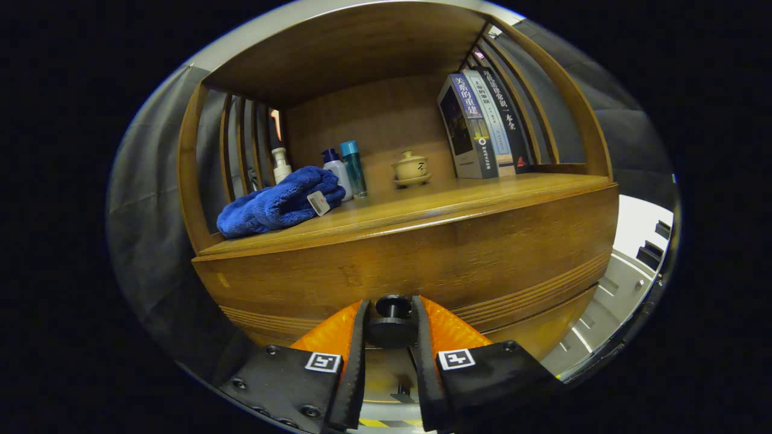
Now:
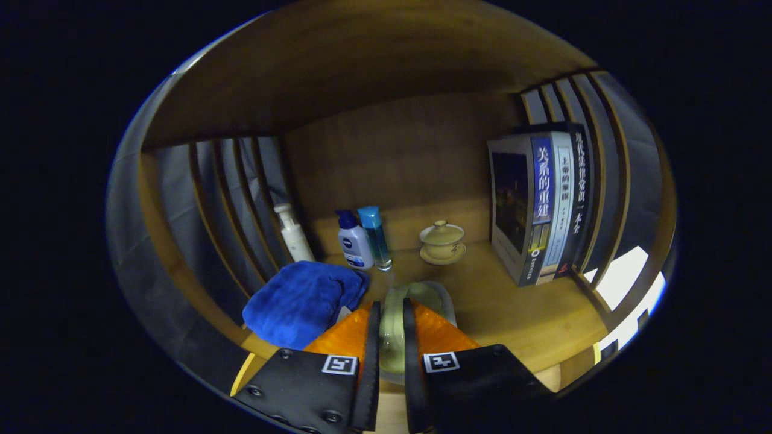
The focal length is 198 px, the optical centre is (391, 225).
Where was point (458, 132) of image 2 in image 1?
[415, 99]
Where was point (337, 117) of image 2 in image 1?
[328, 96]
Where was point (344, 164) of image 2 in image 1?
[331, 126]
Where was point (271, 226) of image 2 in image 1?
[267, 168]
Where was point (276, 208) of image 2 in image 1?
[273, 150]
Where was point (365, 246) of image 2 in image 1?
[344, 174]
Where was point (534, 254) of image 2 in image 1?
[482, 143]
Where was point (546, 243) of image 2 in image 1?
[488, 134]
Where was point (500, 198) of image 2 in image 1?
[451, 129]
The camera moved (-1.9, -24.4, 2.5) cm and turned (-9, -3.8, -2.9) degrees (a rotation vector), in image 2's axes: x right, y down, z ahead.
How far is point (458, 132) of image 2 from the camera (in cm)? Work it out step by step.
Same point in image 1: (415, 99)
Lens distortion: too large to triangulate
Depth ≈ 33.5 cm
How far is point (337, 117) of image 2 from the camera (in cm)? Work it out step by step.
Same point in image 1: (328, 96)
Lens distortion: too large to triangulate
Depth ≈ 35.4 cm
